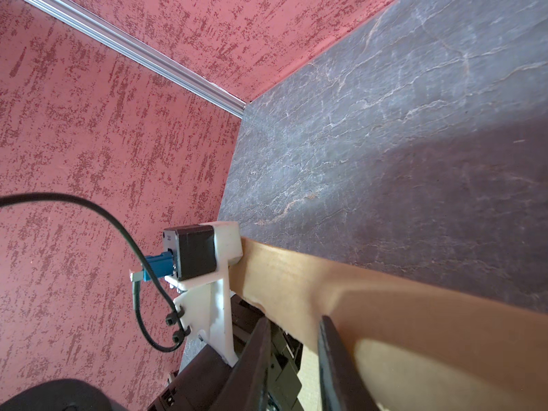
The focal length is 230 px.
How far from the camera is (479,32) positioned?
19.9cm

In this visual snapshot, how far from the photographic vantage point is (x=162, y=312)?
634mm

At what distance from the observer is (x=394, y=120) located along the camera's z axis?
9.99 inches

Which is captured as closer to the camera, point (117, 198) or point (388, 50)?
point (388, 50)

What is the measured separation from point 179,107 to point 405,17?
56.2cm

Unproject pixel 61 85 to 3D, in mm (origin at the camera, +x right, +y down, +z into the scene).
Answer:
(-450, -241, 521)

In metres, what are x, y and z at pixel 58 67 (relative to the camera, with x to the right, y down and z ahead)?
(-0.454, -0.274, 0.517)

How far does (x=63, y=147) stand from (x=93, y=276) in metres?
0.27

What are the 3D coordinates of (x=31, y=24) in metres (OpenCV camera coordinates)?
(-0.488, -0.344, 0.495)

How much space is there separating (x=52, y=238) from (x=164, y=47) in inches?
18.34

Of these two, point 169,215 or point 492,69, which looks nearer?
point 492,69

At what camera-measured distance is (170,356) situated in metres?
0.65

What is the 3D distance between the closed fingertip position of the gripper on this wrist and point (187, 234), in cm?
9.3

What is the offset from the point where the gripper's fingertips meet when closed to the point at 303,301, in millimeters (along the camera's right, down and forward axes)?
(9, -3, 20)

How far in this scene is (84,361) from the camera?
0.56 meters

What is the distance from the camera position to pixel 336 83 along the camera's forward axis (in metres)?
0.36

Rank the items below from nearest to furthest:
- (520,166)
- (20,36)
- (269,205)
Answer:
(520,166) < (269,205) < (20,36)

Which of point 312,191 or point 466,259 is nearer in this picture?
point 466,259

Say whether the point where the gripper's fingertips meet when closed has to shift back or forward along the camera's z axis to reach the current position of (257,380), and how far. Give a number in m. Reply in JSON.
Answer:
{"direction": "back", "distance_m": 0.027}

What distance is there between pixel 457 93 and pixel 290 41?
34.5 cm

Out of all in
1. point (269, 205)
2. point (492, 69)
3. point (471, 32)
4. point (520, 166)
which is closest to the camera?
point (520, 166)

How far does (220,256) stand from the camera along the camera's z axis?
0.17m

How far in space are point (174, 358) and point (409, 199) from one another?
2.326ft

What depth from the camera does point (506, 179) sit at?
0.16 meters

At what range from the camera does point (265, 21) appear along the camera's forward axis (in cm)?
41.4

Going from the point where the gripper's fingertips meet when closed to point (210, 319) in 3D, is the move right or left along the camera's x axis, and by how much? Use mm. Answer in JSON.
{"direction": "left", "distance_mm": 53}

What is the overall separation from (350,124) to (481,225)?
0.19 metres
